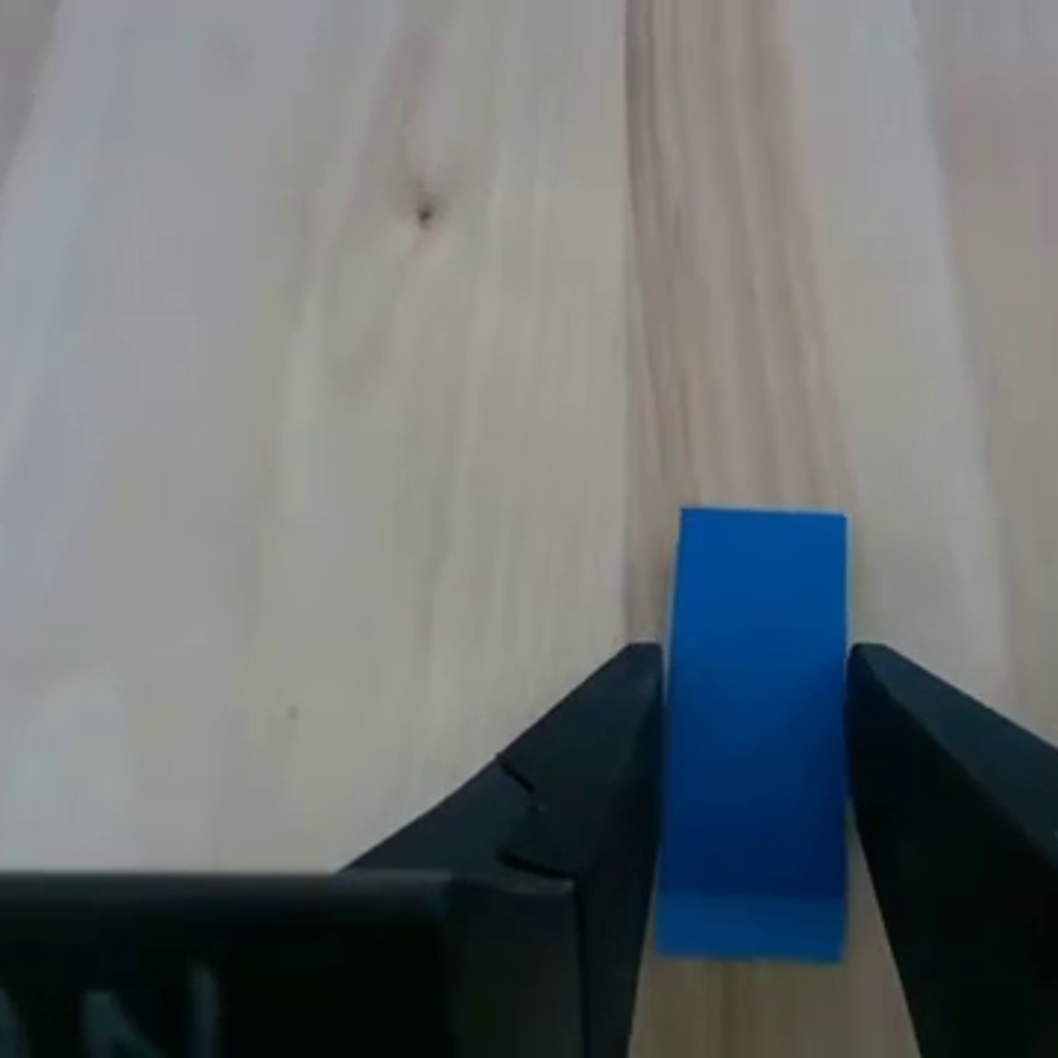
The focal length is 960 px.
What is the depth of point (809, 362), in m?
0.132
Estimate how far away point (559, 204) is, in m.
0.142
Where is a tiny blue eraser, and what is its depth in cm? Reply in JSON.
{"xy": [750, 880], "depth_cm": 9.9}
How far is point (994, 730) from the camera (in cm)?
8.2
